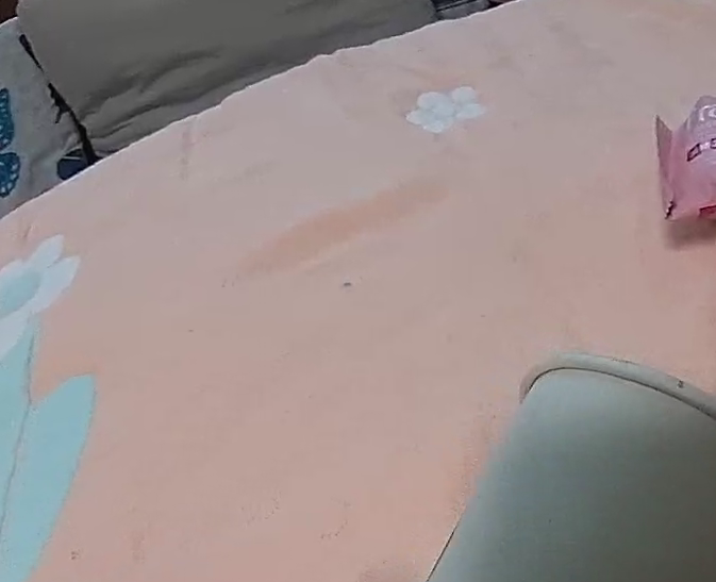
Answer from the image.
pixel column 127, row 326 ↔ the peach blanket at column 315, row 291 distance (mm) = 91
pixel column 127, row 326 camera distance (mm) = 277
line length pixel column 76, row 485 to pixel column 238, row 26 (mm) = 852
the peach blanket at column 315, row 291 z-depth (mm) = 249
